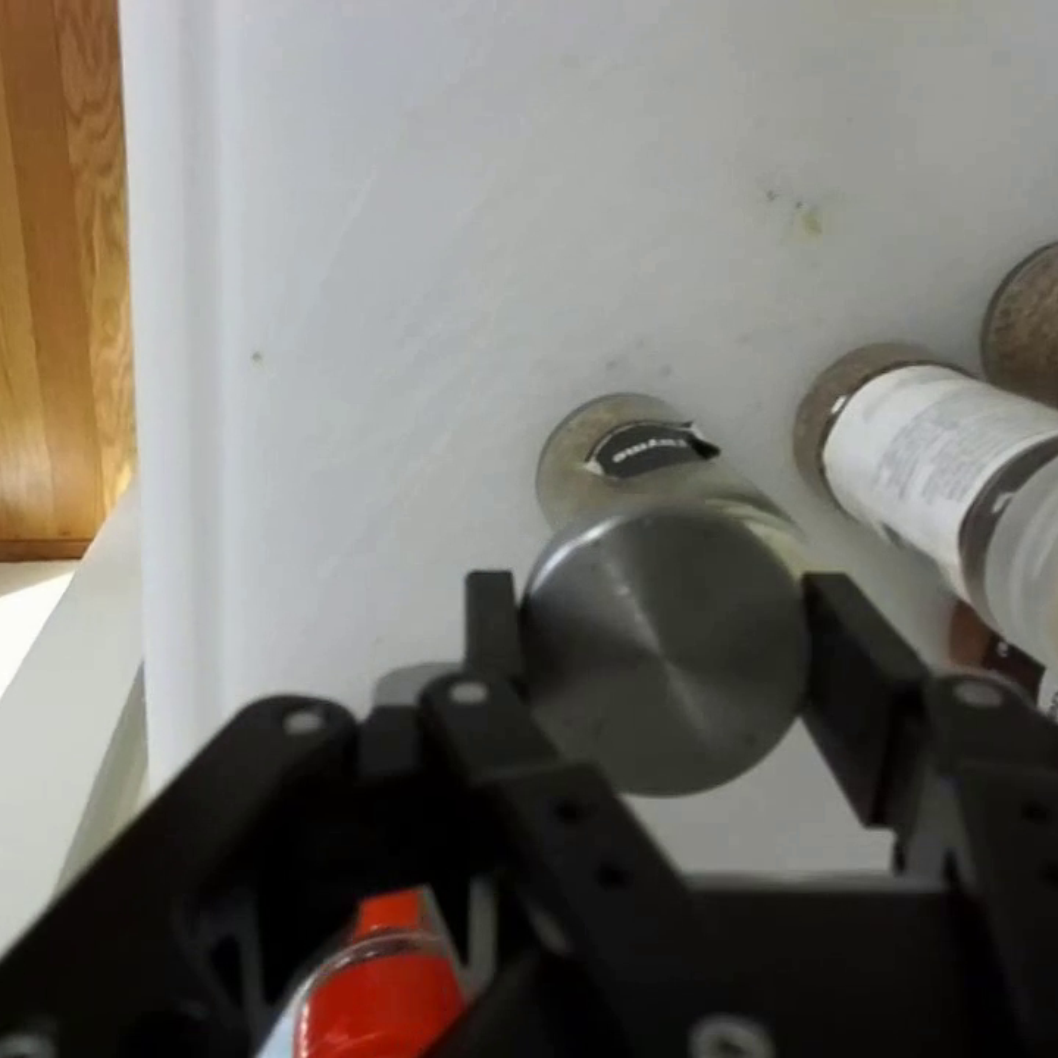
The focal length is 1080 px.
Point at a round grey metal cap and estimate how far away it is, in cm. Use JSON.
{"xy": [664, 619], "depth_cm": 15.6}
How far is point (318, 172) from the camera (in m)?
0.244
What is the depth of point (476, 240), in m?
0.252
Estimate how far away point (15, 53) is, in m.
1.098
